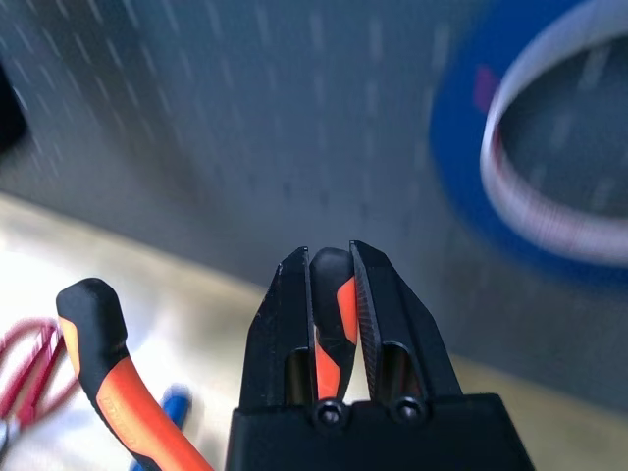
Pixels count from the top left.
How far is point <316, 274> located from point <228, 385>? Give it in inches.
8.0 inches

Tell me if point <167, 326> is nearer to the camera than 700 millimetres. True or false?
true

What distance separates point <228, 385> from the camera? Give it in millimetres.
288 millimetres

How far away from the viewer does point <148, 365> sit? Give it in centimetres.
30.1 centimetres

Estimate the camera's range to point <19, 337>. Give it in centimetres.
32.0 centimetres

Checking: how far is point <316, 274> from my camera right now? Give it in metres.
0.123 metres

